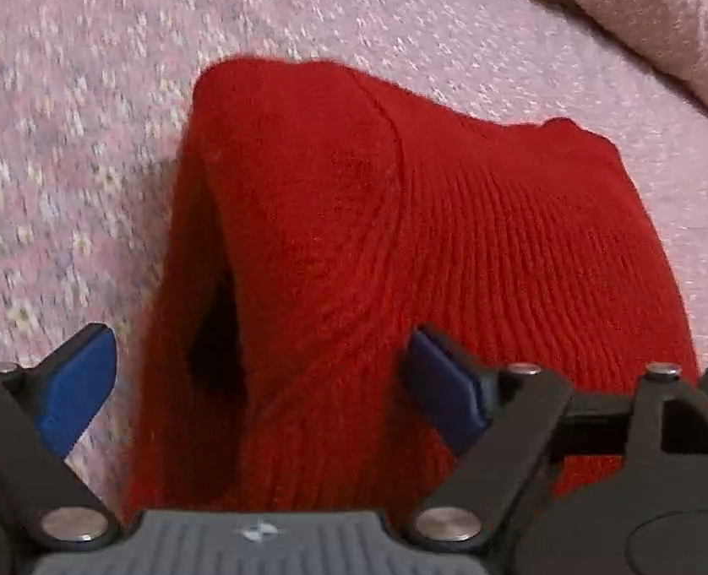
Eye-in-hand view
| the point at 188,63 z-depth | 11.5 inches |
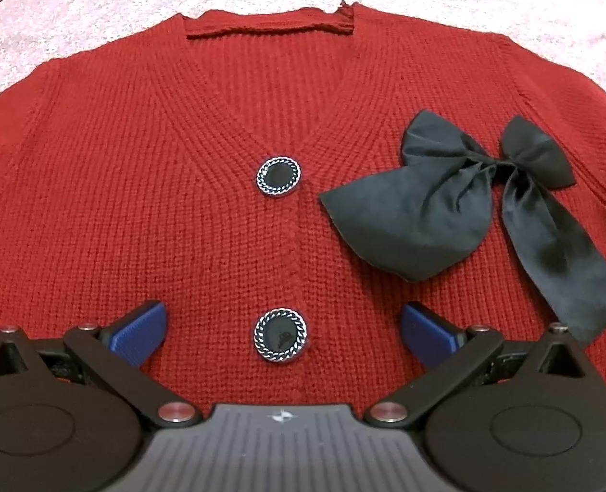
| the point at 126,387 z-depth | 2.6 inches |
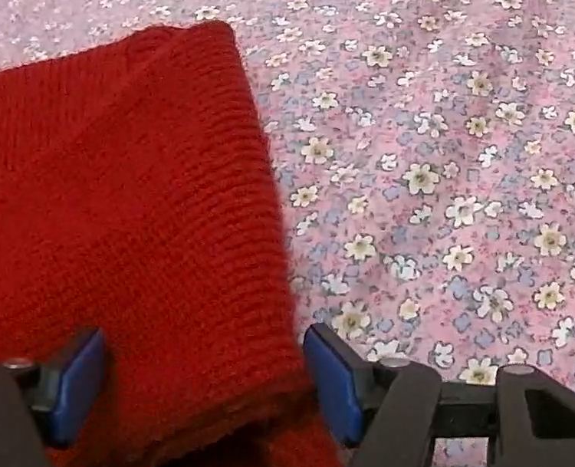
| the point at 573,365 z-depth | 5.8 inches |
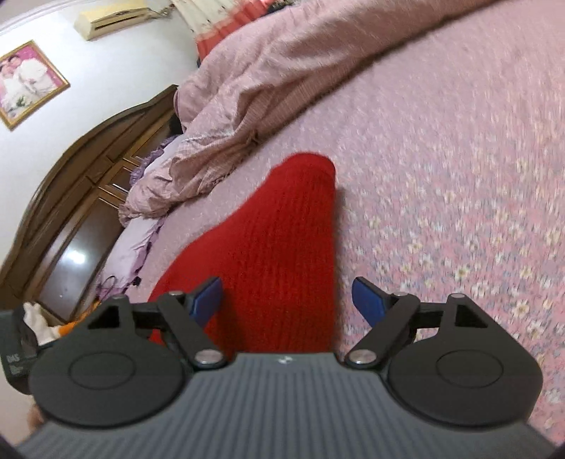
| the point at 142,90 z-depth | 66.4 inches |
